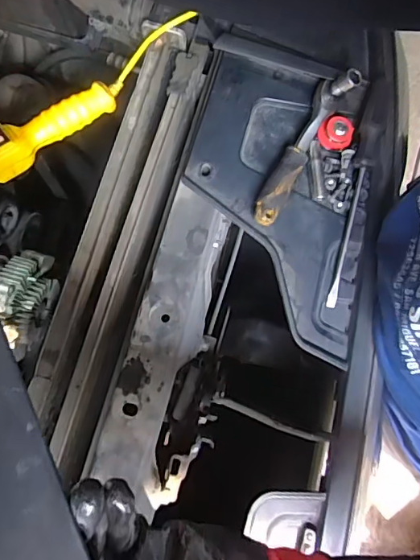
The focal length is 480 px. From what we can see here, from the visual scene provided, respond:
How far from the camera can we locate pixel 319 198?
48.5cm

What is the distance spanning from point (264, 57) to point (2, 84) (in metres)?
0.350

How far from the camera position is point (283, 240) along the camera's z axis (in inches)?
19.10

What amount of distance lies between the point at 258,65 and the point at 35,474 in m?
0.429

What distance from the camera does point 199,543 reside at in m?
0.291

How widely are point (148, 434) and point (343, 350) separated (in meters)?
0.197

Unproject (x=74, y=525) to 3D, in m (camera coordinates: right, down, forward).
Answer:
(-0.061, 0.107, 0.246)

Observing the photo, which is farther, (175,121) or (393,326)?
(175,121)

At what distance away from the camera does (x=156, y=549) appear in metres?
0.283

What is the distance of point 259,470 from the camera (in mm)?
736

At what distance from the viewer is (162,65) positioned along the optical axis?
19.10 inches

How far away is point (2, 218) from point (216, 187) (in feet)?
1.363

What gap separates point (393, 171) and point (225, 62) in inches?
8.59

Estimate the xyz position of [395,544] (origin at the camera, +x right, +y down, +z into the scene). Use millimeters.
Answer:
(471, 643, 1343)

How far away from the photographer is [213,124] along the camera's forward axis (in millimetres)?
482

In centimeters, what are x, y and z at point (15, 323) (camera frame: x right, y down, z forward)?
(-28.1, 5.5, 72.7)

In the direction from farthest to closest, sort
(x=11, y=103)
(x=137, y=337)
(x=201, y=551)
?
1. (x=11, y=103)
2. (x=137, y=337)
3. (x=201, y=551)

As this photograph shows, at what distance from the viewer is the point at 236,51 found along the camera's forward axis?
1.566ft

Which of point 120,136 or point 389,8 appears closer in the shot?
point 389,8

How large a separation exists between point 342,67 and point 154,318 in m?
0.340

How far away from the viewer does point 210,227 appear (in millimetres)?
483

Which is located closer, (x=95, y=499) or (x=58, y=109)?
(x=95, y=499)

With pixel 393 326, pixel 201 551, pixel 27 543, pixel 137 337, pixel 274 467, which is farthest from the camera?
pixel 274 467
